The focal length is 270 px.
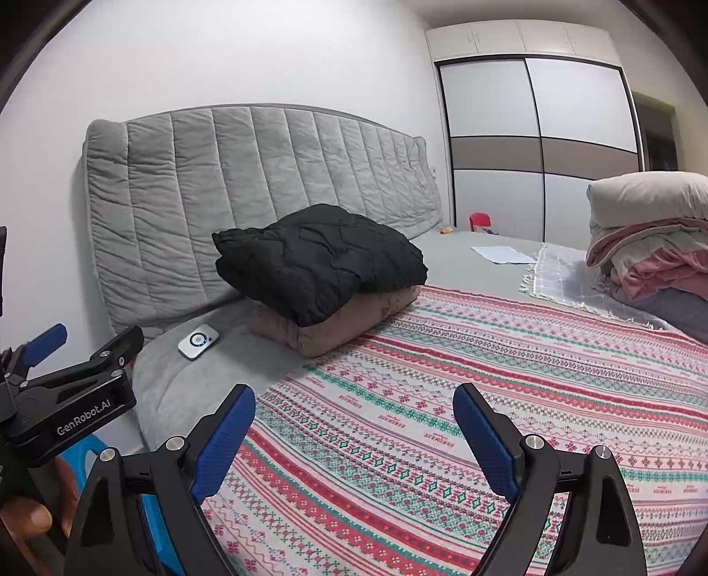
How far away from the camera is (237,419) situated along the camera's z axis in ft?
0.297

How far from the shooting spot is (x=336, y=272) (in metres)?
0.425

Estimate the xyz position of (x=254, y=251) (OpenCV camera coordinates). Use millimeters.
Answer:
(-175, -98, 437)

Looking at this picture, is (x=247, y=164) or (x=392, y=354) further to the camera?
(x=247, y=164)

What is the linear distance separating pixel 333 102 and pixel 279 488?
4.584ft

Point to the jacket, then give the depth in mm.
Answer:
(319, 262), 432 mm

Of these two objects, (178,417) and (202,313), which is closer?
(178,417)

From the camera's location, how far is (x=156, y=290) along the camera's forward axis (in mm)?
530

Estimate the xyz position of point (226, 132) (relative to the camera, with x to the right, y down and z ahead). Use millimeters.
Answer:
(-392, -535, 630)

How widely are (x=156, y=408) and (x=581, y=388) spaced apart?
759mm

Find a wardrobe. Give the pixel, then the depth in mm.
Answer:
(535, 146), 1507 mm

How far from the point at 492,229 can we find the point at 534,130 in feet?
3.175

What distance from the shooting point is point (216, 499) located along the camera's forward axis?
243 millimetres

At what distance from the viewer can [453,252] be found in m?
1.111

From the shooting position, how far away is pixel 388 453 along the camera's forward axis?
302 mm

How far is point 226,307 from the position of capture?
2.206 ft

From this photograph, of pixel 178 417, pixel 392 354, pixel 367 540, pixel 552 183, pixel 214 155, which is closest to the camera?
pixel 367 540

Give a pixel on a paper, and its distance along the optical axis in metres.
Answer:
(499, 255), 1.021 metres

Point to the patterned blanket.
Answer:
(486,390)

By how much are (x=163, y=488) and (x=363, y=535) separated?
0.248 meters

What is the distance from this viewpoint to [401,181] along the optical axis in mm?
1305
